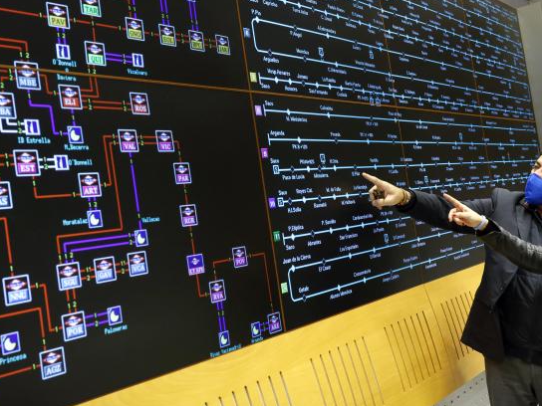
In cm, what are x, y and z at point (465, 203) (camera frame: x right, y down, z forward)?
(101, 0, 311)

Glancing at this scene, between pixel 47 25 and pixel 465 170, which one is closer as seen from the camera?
pixel 47 25

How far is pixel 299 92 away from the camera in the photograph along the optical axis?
2689 millimetres

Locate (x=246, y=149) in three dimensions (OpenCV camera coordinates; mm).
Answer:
(-94, -208, 2374)

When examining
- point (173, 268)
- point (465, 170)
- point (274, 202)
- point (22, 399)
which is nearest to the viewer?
point (22, 399)

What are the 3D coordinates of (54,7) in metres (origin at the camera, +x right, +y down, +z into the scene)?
(-0.65, -0.58, 1.84)

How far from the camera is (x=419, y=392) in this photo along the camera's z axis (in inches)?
119

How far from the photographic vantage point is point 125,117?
1.96 metres

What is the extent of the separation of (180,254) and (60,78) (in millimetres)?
672

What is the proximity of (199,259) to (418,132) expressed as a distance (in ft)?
5.93

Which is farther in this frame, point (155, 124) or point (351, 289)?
point (351, 289)

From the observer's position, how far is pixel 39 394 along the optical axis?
1645 mm

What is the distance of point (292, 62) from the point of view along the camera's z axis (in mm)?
2678

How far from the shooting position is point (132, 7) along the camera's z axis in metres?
2.05

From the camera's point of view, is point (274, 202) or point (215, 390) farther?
point (274, 202)

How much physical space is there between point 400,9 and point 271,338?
2162 millimetres

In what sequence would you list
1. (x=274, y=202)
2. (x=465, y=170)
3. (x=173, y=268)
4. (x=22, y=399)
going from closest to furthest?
(x=22, y=399), (x=173, y=268), (x=274, y=202), (x=465, y=170)

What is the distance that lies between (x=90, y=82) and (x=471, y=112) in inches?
114

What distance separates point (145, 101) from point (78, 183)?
386mm

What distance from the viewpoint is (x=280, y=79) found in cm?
260

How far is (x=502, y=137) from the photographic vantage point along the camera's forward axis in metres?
4.39

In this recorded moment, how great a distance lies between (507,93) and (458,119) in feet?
3.24

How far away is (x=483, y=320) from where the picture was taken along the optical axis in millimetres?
2967
